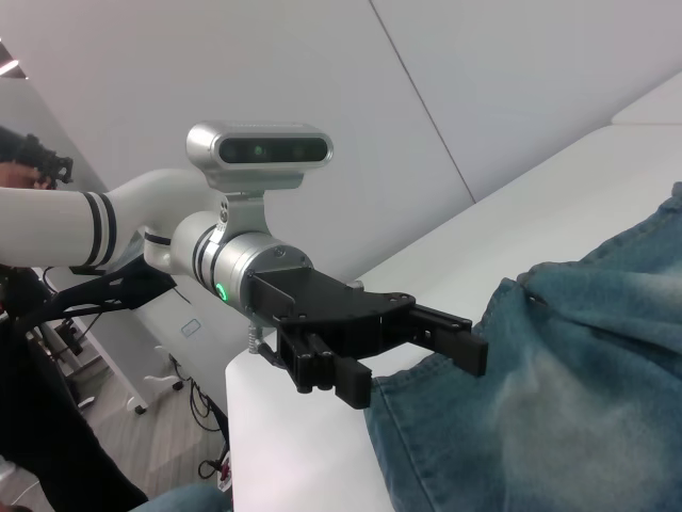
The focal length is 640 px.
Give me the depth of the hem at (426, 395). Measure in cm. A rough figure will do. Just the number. 48
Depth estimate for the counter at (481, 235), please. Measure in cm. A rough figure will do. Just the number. 73
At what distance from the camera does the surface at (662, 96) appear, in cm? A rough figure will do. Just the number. 80
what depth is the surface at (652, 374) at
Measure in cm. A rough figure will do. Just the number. 36
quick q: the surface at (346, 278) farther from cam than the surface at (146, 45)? Yes.
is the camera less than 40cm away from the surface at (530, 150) No.
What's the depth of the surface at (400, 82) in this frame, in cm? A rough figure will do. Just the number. 79
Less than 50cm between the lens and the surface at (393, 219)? No.
